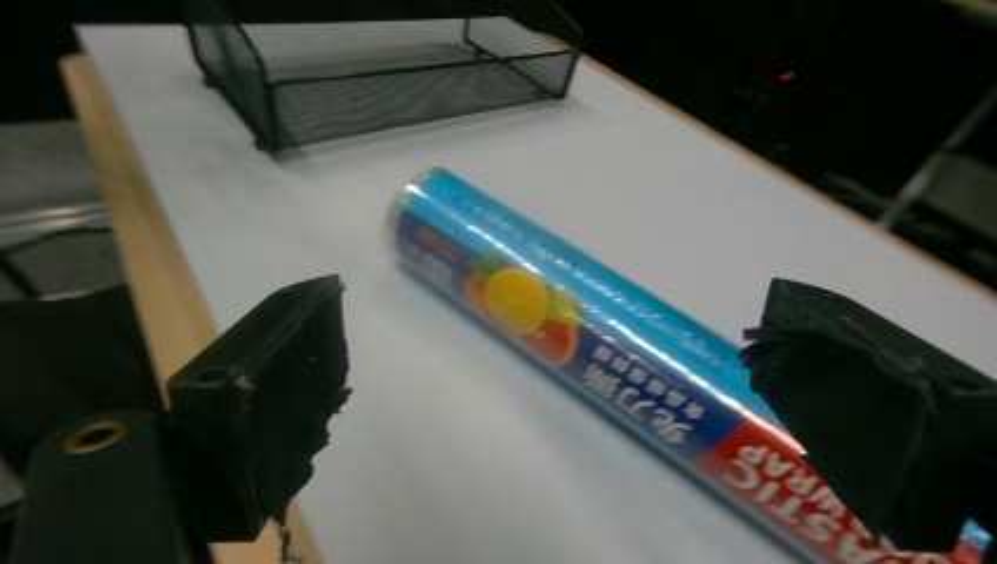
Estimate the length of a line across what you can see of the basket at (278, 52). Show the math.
Real span ≈ 32.5 cm
Opposite edges: (205, 76), (570, 76)
Span in pixels = 570 - 205 = 365 px
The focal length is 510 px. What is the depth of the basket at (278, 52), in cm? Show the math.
Distance from the camera = focal length × real span / span in pixels = 510 × 32.5 / 365 = 45.4 cm
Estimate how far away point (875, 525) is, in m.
0.067
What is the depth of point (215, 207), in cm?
32.5
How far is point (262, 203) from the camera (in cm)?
33.5
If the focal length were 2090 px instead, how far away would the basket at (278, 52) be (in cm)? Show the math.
Distance from the camera = focal length × real span / span in pixels = 2090 × 32.5 / 365 = 186.1 cm
